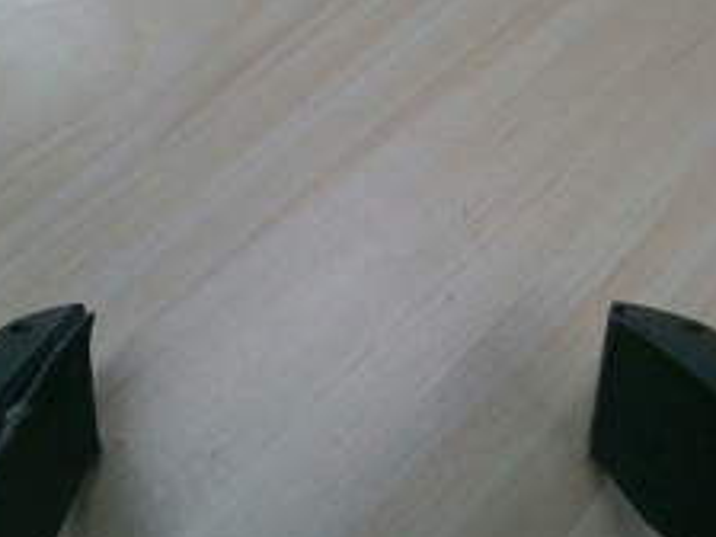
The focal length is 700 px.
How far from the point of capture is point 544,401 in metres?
0.118

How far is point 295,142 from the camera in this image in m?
0.134

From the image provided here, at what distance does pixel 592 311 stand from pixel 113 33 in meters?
0.108

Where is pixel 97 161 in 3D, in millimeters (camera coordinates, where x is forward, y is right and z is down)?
(126, -49, -20)

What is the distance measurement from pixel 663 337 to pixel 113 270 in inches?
3.34

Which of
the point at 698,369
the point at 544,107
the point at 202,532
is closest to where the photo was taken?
the point at 698,369

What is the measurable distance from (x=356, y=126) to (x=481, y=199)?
0.028 meters

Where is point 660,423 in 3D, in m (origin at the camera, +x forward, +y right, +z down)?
(0.084, 0.035, 0.018)

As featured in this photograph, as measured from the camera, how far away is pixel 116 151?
12.8 centimetres

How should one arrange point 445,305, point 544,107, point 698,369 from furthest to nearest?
point 544,107 → point 445,305 → point 698,369

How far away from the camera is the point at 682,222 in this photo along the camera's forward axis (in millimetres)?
136

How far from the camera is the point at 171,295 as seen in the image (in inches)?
4.60

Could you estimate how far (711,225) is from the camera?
0.447ft

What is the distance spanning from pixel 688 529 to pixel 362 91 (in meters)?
0.096

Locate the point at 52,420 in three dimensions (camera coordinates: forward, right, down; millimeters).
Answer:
(75, -35, 17)

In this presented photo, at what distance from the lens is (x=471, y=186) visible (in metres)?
0.134

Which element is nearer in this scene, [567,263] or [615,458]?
[615,458]

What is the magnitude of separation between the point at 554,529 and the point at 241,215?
74 millimetres

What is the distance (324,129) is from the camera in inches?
5.36

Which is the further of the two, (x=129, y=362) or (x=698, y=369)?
(x=129, y=362)

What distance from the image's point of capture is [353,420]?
112 mm

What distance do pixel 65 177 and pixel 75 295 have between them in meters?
0.024

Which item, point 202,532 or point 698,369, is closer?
point 698,369
